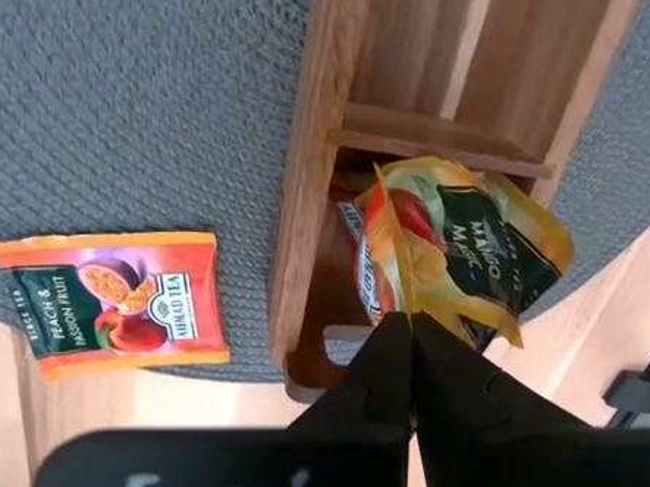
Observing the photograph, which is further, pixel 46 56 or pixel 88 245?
pixel 88 245

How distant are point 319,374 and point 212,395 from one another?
0.10 meters

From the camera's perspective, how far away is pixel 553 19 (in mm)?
139

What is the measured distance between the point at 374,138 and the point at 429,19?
0.06 metres

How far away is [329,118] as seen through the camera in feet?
0.41

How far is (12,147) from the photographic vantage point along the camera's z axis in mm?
166

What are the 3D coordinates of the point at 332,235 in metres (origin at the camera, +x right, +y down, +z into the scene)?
(0.003, -0.003, 0.188)

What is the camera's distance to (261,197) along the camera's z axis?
7.30 inches

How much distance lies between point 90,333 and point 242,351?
6.2cm

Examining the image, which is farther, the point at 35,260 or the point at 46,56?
the point at 35,260

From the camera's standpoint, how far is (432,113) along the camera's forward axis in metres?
0.17

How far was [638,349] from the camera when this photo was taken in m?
0.26

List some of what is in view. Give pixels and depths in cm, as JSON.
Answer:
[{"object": "yellow tea sachet", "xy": [481, 258], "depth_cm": 12.9}, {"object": "orange sachet", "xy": [110, 298], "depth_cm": 19.2}, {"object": "wooden tray", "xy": [311, 207], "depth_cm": 13.5}]

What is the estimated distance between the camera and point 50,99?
0.16 meters

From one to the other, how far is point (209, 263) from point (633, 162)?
0.19 meters

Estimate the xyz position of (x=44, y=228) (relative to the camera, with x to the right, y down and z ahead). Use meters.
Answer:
(-0.101, -0.005, 0.180)

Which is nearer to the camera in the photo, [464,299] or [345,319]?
[464,299]

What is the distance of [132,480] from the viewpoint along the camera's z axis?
3.6 cm
